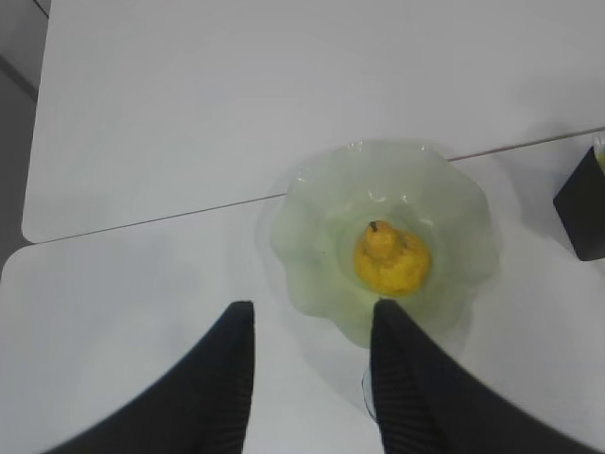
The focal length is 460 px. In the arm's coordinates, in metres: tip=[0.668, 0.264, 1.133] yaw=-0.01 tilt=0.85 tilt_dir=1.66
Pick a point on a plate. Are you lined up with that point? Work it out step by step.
Plate: pixel (454, 199)
Going straight down, the gripper lands at: (350, 422)
Offset right in the picture ~ 0.118 m
Offset up in the picture ~ 0.208 m
Picture right, in the arm's axes = (cos(yaw), sin(yaw)) = (cos(-0.01), sin(-0.01)) = (1.000, -0.010)
Picture up, in the arm's axes = (-sin(yaw), cos(yaw)) = (0.010, 1.000)
Move = offset right * picture right + offset up * picture up = 0.118 * (1.000, -0.010) + 0.208 * (0.010, 1.000) = (0.120, 0.207) m
New position = tip + move = (0.668, 0.264) + (0.120, 0.207) = (0.788, 0.471) m
Distance to move = sqrt(0.120**2 + 0.207**2) = 0.239 m
Lined up (within 0.02 m)? 0.239 >= 0.02, so no
